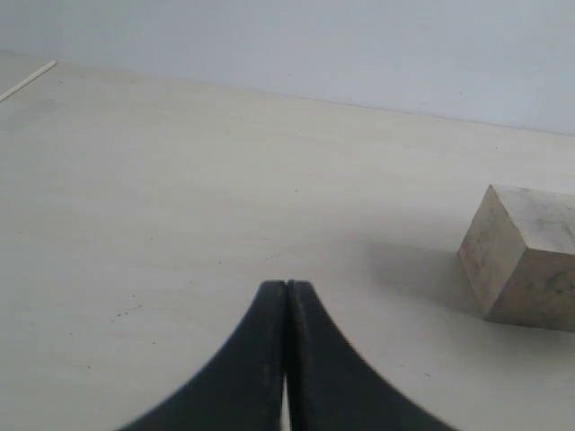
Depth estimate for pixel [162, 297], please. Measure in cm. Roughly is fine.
Its depth is about 33cm.

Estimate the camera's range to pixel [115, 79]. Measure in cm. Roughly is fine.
Estimated at 66cm.

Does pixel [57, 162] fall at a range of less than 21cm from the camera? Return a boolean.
False

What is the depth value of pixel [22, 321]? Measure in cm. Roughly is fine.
30cm from the camera.

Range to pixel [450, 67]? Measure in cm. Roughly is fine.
It's roughly 63cm from the lens.

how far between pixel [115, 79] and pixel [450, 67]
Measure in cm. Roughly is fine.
I get 48cm.

